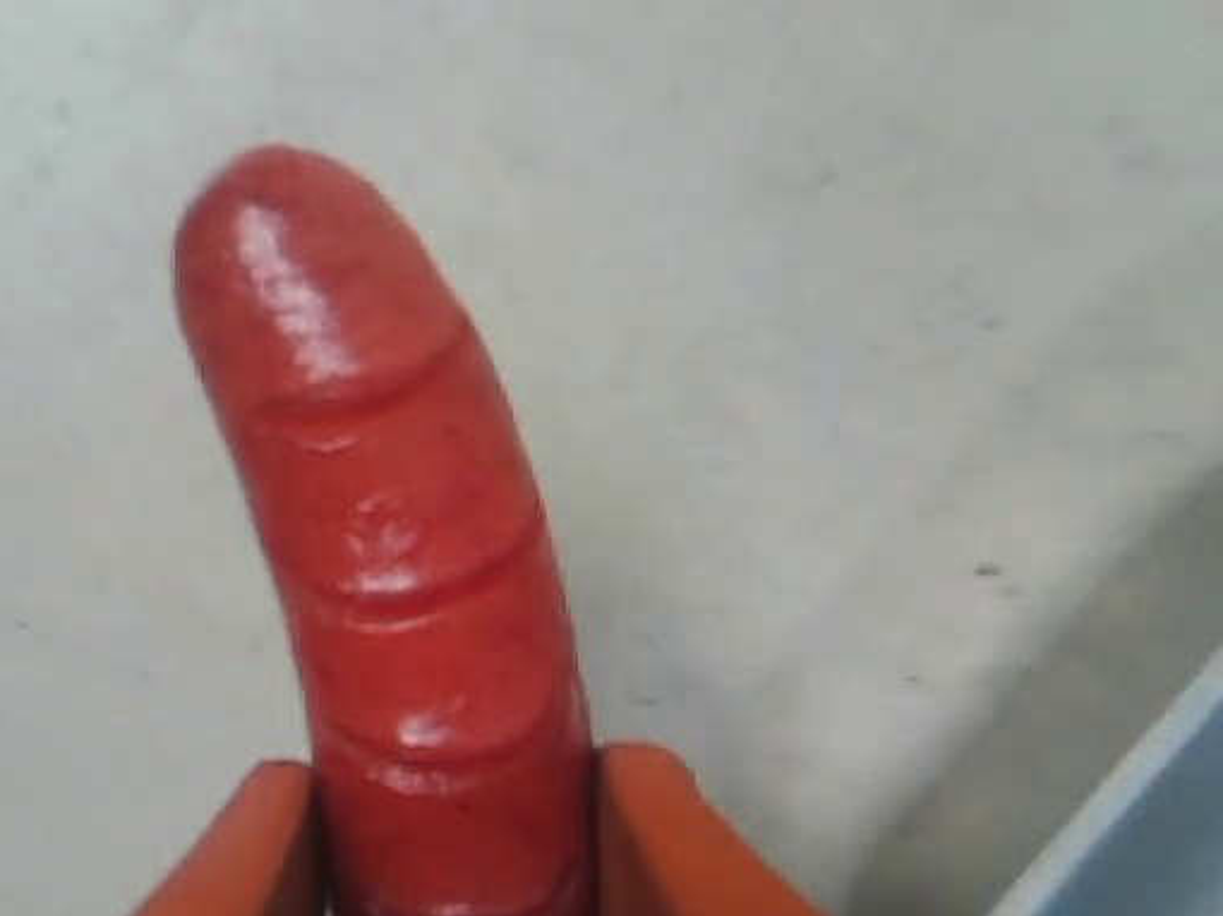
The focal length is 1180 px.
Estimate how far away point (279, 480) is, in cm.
10.2
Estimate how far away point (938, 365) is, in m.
0.205
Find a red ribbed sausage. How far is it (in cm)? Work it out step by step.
Position in the image: (363, 408)
Endpoints: (293, 634), (558, 569)
Span in pixels = sqrt((558 - 293)^2 + (634 - 569)^2) = 273 px
Real span: about 2.4 cm
Depth = focal length * real span / span in pixels = 1180 * 2.4 / 273 = 10.4 cm
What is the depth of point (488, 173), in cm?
20.0
